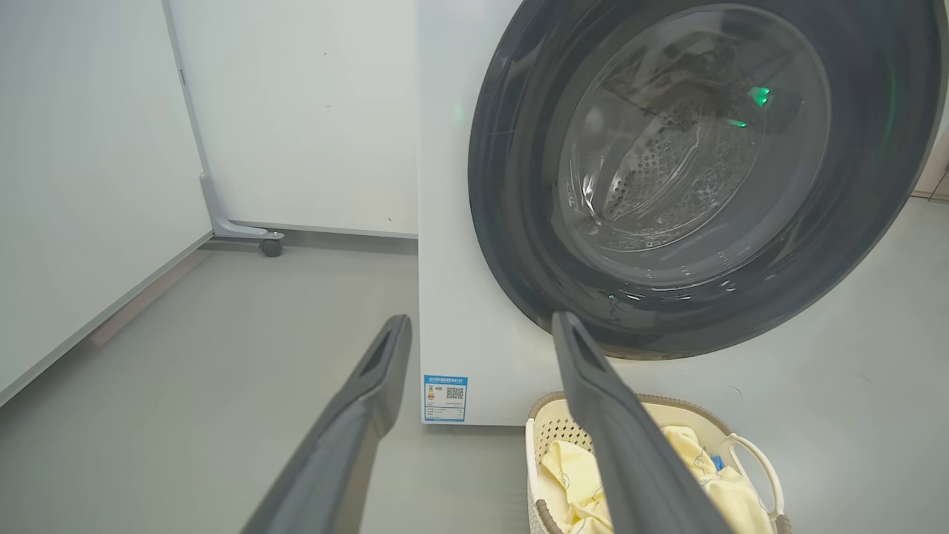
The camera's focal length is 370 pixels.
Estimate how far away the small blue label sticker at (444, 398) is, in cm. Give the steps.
Physical span ≈ 6.1 cm
Endpoints: (424, 397), (466, 400)
Apparent span = √((466 - 424)² + (400 - 397)²) = 42 px
Depth = focal length · physical span / apparent span = 370 · 6.1 / 42 = 53.7 cm
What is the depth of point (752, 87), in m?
0.356
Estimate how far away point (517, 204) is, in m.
0.361
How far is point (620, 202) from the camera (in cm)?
43.6
